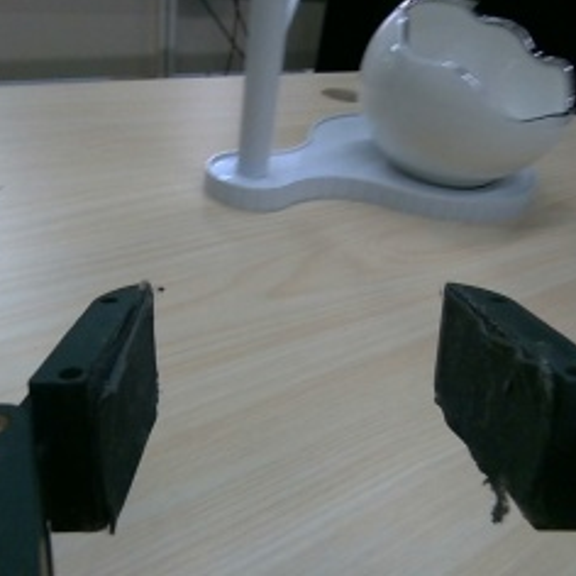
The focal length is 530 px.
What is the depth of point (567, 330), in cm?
25.7
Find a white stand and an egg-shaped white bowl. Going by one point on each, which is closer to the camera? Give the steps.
White stand: pixel (338, 167), depth: about 35.4 cm
Egg-shaped white bowl: pixel (467, 93), depth: about 29.2 cm
Depths: 29.2 < 35.4
Closer: egg-shaped white bowl
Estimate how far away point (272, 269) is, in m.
0.271
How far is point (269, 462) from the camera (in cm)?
17.6
